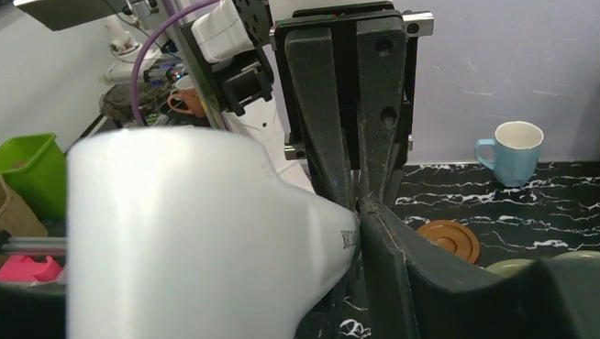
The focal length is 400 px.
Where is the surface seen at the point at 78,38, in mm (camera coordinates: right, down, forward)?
(-1481, -884, 2699)

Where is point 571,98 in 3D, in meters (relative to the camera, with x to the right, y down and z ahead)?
(0.527, -0.138, 0.735)

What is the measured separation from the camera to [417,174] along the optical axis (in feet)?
2.765

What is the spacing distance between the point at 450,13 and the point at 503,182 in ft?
1.119

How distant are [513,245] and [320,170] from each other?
0.605 m

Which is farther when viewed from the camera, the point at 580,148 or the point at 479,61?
the point at 580,148

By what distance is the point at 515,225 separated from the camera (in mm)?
696

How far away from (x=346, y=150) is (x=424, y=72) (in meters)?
0.636

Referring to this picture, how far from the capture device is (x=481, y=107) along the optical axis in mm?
788

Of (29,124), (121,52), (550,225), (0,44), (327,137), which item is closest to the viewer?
(327,137)

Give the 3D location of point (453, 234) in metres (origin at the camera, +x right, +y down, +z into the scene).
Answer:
(0.265, 0.111, 0.674)

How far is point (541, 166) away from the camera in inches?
30.82

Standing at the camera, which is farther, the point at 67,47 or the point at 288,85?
the point at 67,47

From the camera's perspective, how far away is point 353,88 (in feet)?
0.619

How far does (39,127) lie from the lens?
243.4 centimetres

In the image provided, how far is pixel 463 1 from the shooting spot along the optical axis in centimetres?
65.6

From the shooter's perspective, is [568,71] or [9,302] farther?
[568,71]

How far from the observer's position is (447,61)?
73.5 cm

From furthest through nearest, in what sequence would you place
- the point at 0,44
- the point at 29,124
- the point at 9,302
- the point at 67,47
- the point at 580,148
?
the point at 67,47 > the point at 29,124 > the point at 0,44 > the point at 580,148 > the point at 9,302

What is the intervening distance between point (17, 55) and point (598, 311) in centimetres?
287.4

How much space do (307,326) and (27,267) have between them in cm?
65.0

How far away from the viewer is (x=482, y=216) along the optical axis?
0.726 meters

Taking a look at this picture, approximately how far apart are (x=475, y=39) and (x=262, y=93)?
423 mm
